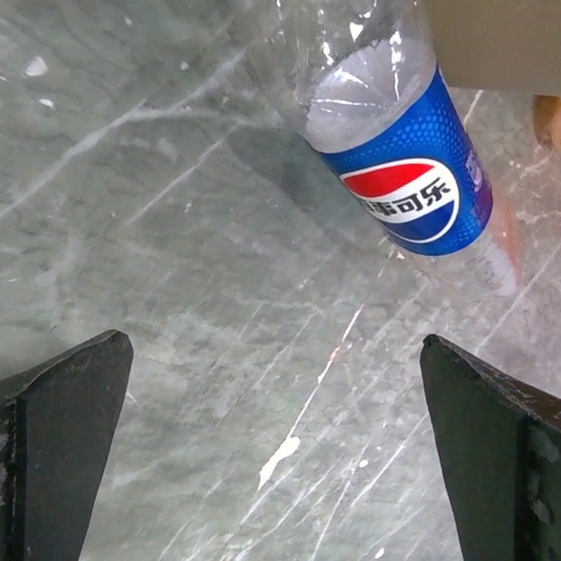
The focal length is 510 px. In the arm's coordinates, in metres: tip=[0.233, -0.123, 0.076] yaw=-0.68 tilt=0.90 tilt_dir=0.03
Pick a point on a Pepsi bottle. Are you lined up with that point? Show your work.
Pepsi bottle: at (345, 70)
Where the gripper would land if lowered straight down: (157, 283)
Error right in the image: about 0.047 m
Error up in the image: about 0.077 m
Image right, in the arm's axes = (cos(yaw), sin(yaw)) = (cos(-0.68), sin(-0.68)) = (0.778, -0.629)
Image up, in the arm's axes = (-sin(yaw), cos(yaw)) = (0.629, 0.778)
Move = error right * image right + error up * image up = 0.047 * (0.778, -0.629) + 0.077 * (0.629, 0.778) = (0.085, 0.030) m
New position = tip + move = (0.233, -0.123) + (0.085, 0.030) = (0.318, -0.093) m
Distance to move = sqrt(0.085^2 + 0.030^2) = 0.090 m
Lined up (within 0.02 m)? 0.090 >= 0.02, so no
